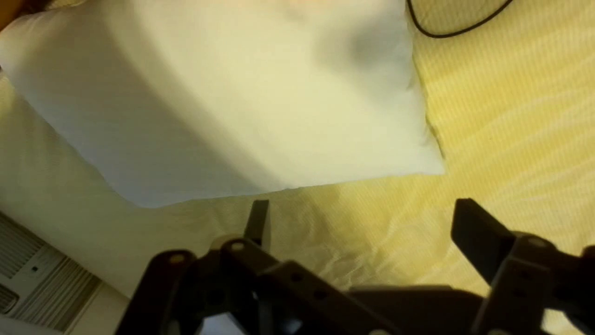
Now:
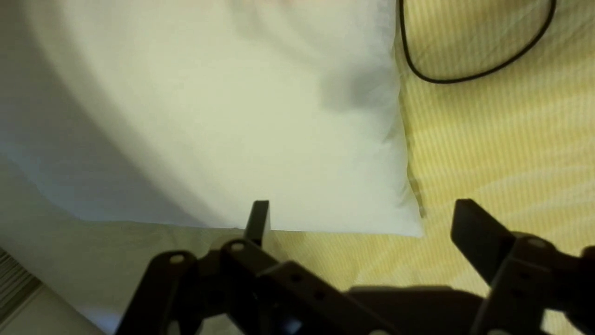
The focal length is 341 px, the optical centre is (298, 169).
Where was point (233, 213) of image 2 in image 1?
[286, 174]
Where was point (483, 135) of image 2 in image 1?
[486, 77]
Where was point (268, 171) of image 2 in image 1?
[313, 131]
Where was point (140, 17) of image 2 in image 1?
[203, 17]
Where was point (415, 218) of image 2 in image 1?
[437, 159]
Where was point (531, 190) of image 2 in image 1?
[533, 118]
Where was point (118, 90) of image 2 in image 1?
[186, 81]
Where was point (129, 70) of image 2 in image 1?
[195, 63]
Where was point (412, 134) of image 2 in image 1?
[425, 86]
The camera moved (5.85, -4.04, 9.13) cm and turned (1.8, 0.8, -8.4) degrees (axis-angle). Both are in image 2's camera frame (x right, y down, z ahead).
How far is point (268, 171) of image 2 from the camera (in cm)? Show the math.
In image 1: (313, 131)
Lens distortion: small
With the camera's turn undone = (313, 131) rotated by (-1.8, -0.8, 8.4) degrees = (313, 144)
Parallax in x = 313 - 268 = 45 px
Pixels from centre = 313 - 298 = 15 px
Depth = (focal length × move right - pixels from centre × move ahead) / parallax = (341 × 5.85 - 15 × 9.13) / 45 = (1994.85 - 136.95) / 45 = 1857.9 / 45 = 41.3 cm
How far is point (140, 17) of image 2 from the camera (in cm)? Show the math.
In image 1: (203, 17)
Lens distortion: small
With the camera's turn undone = (203, 17) rotated by (-1.8, -0.8, 8.4) degrees = (221, 17)
Parallax in x = 221 - 140 = 81 px
Pixels from centre = 221 - 298 = -77 px
Depth = (focal length × move right - pixels from centre × move ahead) / parallax = (341 × 5.85 - (-77) × 9.13) / 81 = (1994.85 - (-703.01)) / 81 = 2697.86 / 81 = 33.3 cm
